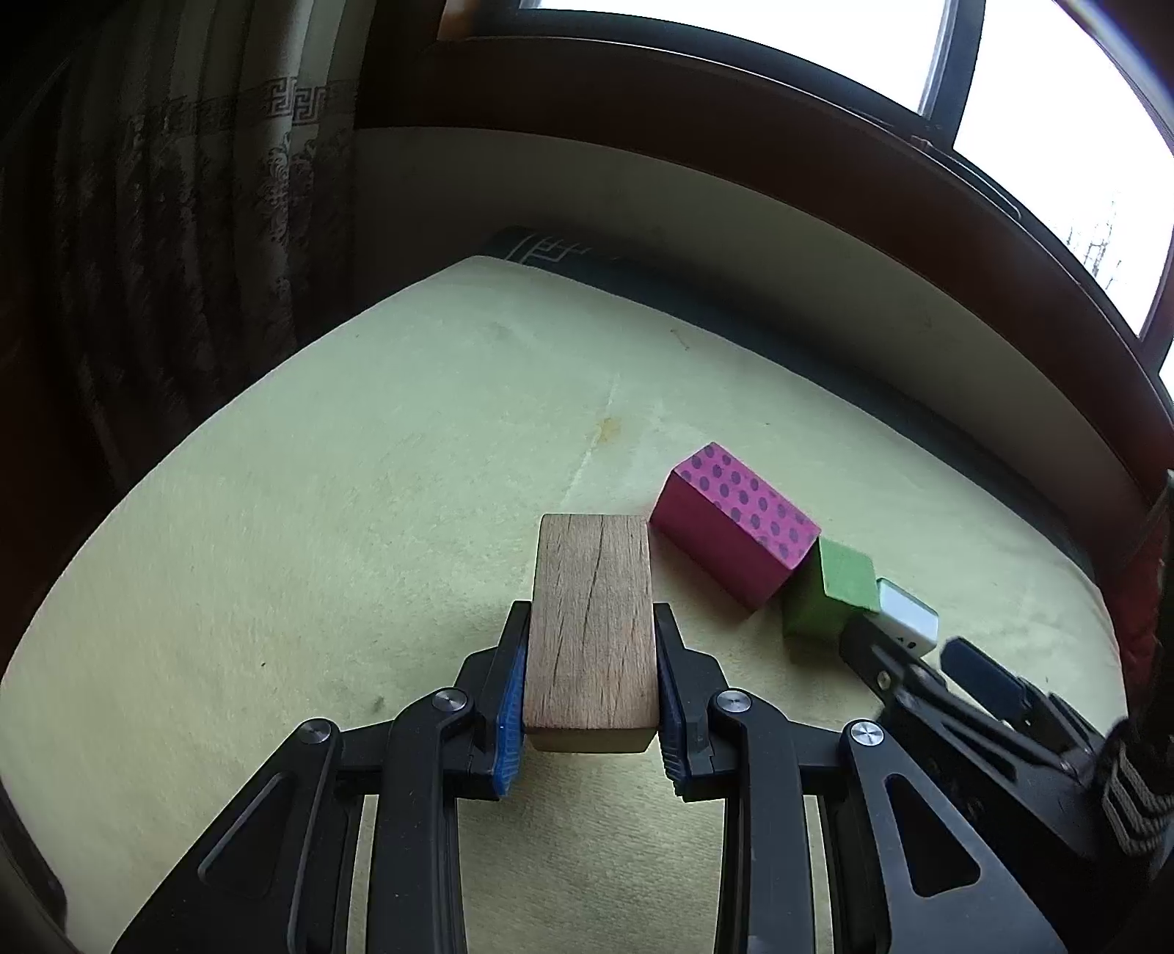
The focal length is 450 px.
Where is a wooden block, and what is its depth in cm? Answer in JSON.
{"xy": [588, 697], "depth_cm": 8.7}
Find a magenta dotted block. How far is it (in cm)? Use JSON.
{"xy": [719, 511], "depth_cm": 15.4}
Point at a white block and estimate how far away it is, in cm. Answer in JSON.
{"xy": [902, 617], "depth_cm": 13.9}
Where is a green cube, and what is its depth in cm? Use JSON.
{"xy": [833, 584], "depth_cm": 14.2}
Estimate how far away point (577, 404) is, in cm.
22.4
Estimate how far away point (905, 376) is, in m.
0.350
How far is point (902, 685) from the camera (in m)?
0.117
